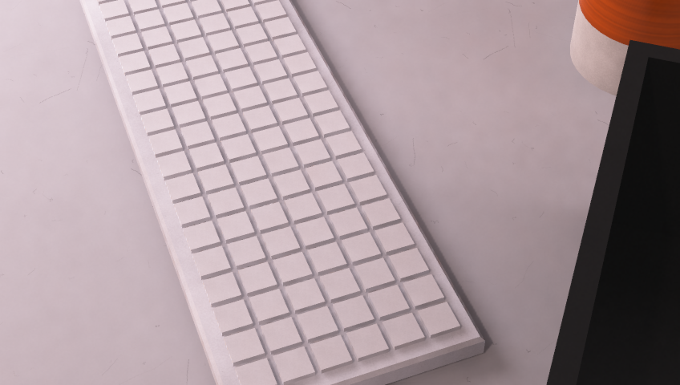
Depth ordering question: point (481, 55) in front of point (390, 381) relative to the camera? no
What's the depth to the keyboard at (274, 199)? A rough figure will do. The z-distance from the camera to the keyboard at (274, 199) is 0.61 m.
Measure point (127, 75) to point (583, 65), straight line. A rough figure will do. The vector from point (127, 75) to point (583, 65) has a length of 0.28 m.
What depth would a depth sensor at the camera report for point (216, 146)? A rough figure will do. The estimated depth of point (216, 146) from the camera is 0.64 m.
Point (127, 75) is how far from the camera? A rough figure will do. Point (127, 75) is at a depth of 0.68 m.
